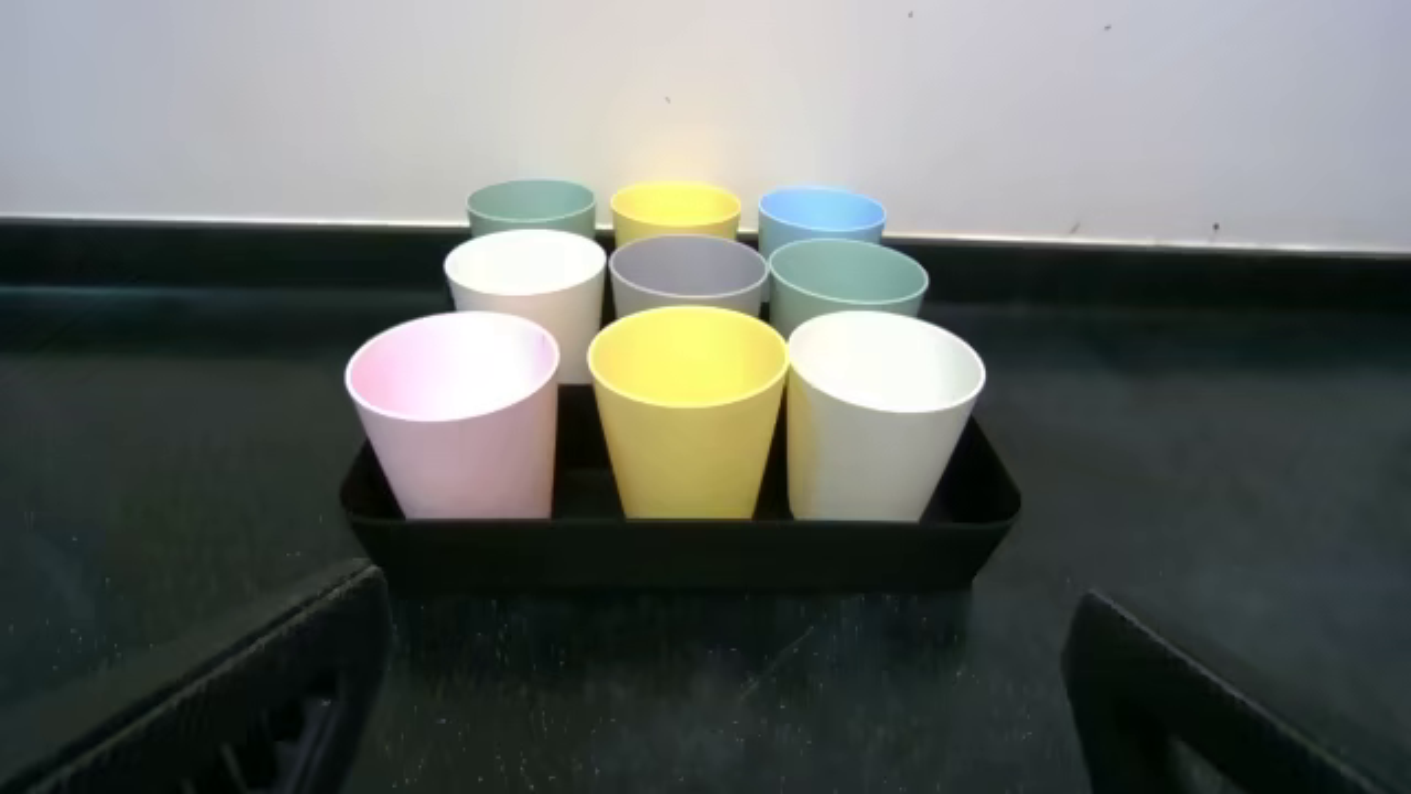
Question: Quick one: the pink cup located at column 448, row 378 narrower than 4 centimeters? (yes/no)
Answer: No.

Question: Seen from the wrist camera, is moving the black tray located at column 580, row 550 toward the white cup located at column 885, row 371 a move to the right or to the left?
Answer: right

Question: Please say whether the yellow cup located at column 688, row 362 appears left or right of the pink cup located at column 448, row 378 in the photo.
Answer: right

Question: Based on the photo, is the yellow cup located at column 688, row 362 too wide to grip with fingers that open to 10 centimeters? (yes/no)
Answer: No.

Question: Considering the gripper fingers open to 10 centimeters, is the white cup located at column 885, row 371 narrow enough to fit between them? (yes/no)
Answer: Yes.

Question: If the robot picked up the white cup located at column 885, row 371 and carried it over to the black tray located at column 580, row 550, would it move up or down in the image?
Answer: down

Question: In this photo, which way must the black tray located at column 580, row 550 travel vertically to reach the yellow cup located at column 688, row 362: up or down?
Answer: up

